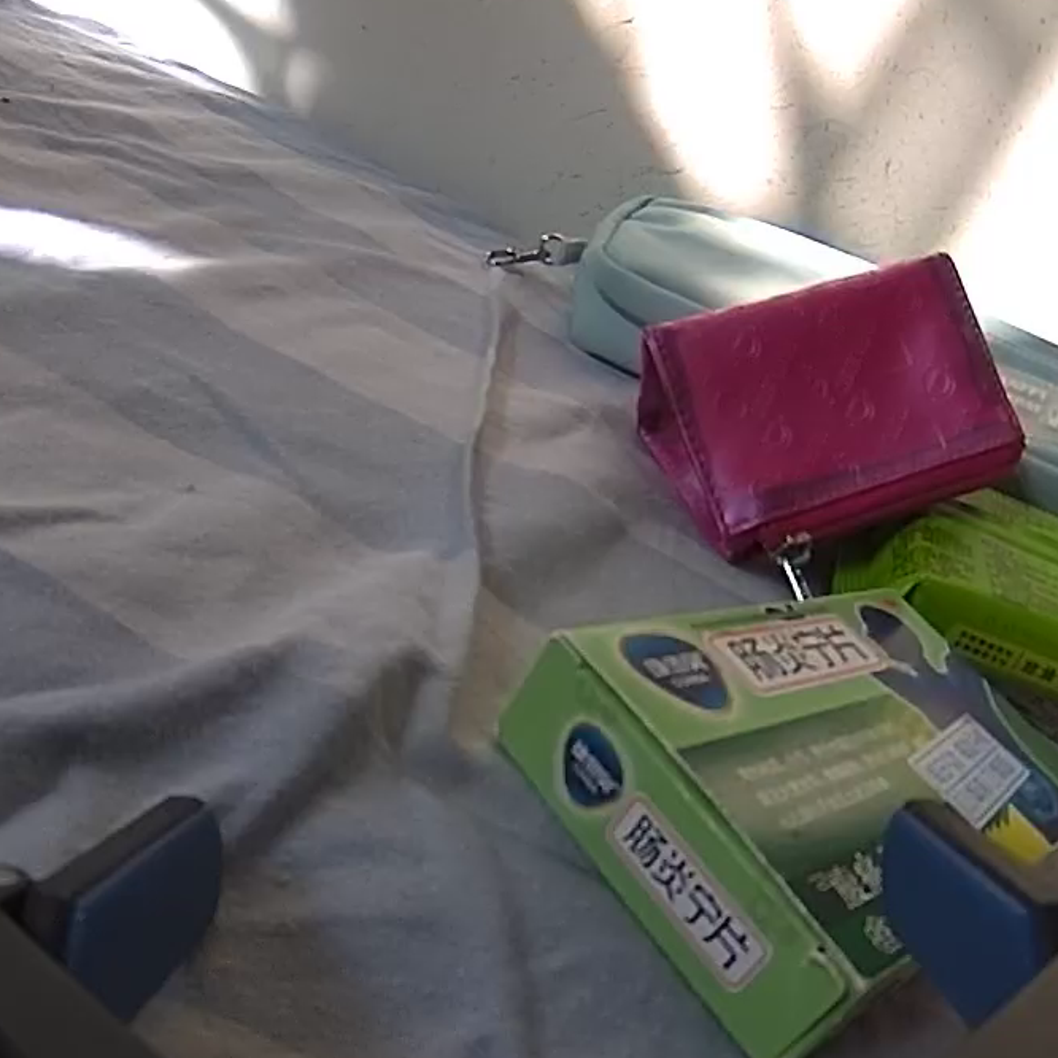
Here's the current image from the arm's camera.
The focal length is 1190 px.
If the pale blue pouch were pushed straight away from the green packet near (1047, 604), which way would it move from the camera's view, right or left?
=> left
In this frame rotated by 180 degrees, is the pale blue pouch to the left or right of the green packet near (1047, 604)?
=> right
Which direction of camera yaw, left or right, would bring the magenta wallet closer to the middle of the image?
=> right
